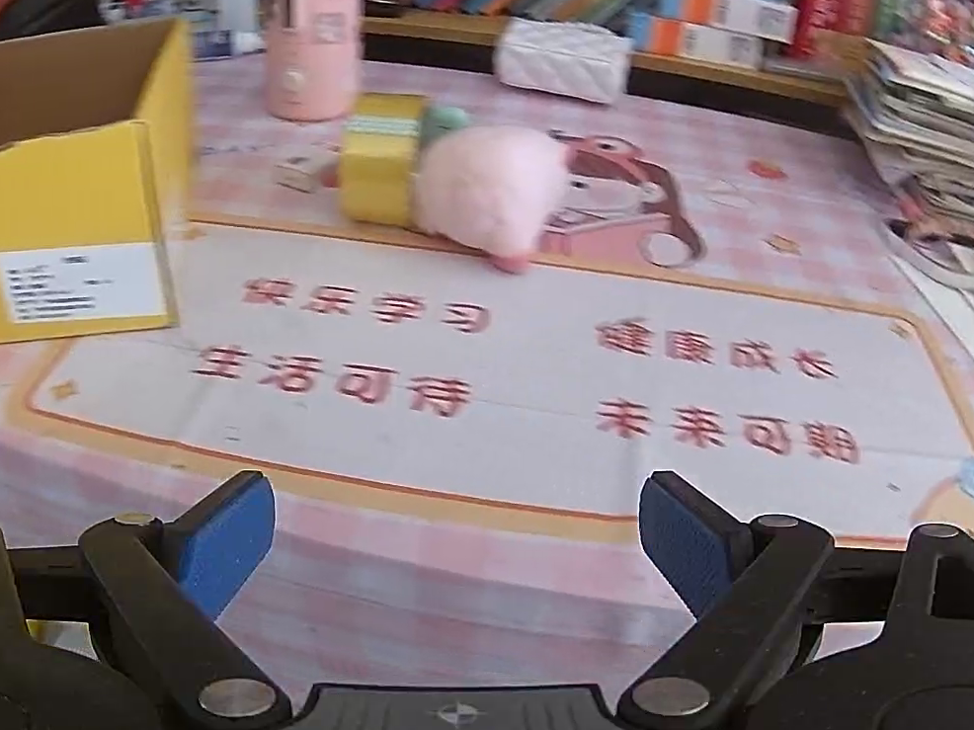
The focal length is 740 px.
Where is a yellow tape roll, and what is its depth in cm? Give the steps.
Pixel: (383, 156)
Opposite edges: (372, 222), (387, 94)
Apparent size = sqrt((387 - 372)^2 + (222 - 94)^2) = 129 px
Actual size: about 7.8 cm
Distance = focal length * actual size / apparent size = 740 * 7.8 / 129 = 44.7 cm
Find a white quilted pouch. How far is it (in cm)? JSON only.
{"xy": [561, 59], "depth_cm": 64.9}
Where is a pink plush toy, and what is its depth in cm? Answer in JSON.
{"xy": [492, 191], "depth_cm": 39.7}
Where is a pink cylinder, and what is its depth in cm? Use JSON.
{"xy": [314, 20], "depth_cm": 55.2}
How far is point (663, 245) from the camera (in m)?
0.47
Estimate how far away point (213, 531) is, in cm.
10.1
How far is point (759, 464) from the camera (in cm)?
31.2
